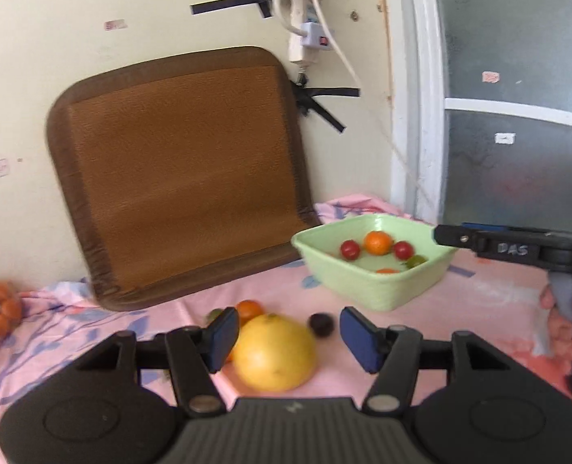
1. the camera and pixel [543, 169] less than 81 cm apart? True or false?
true
2. Determine whether pixel [175, 151] is positioned farther from the camera than pixel [463, 347]. True or false?
true
3. Kindly provide the distance between pixel [159, 227] and pixel [402, 43]. Answer in cm. Just the number.
60.9
4. Report the depth value at pixel [319, 46]. Answer in cm. Just the number.
41.4
5. Tell me if pixel [402, 43] is farther away than pixel [159, 227]. True or false?
true
6. How far does the camera sit from pixel [421, 97]? Answer in cm. Just the number.
55.7
7. How distant is pixel [463, 347] from pixel [421, 97]? Answer in cm. Just the number.
62.7
